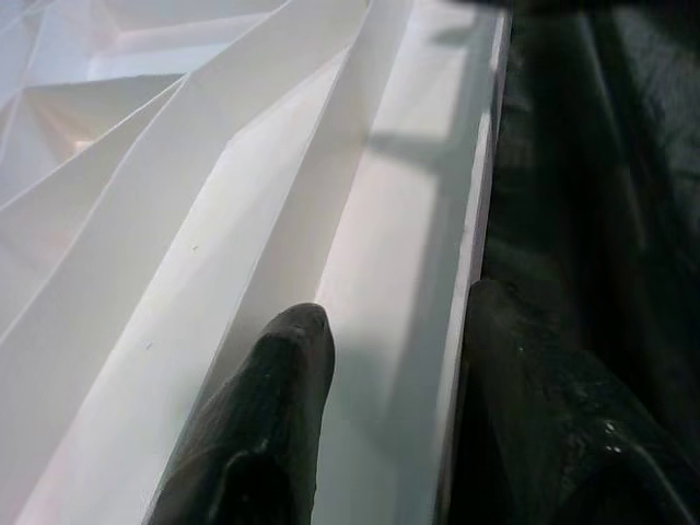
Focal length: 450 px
depth to point (528, 329)	0.07 m.
distance camera to point (555, 372)	0.07 m.
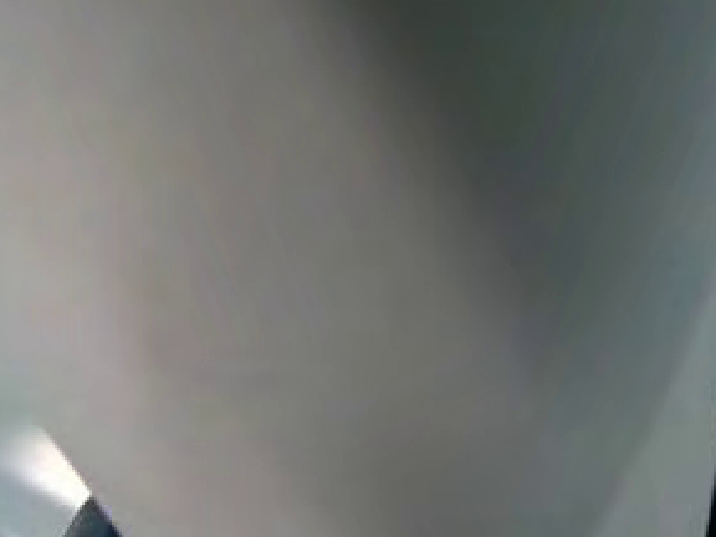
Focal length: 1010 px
depth to point (426, 73)	0.04 m.
distance camera to point (83, 53)	0.04 m.
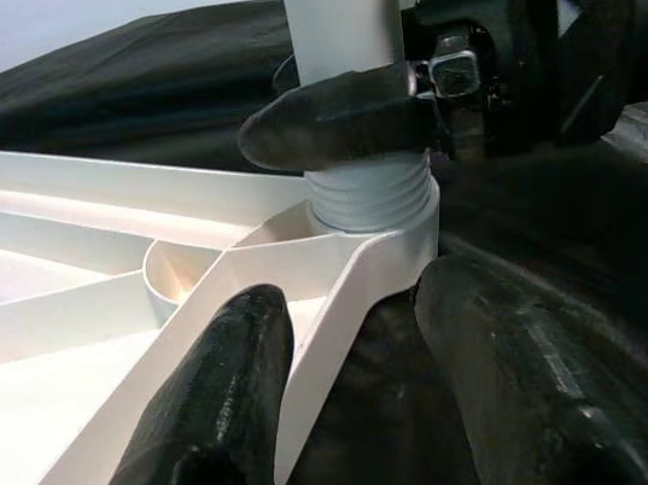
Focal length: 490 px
depth to point (387, 366)	0.17 m.
distance camera to point (173, 193)	0.24 m.
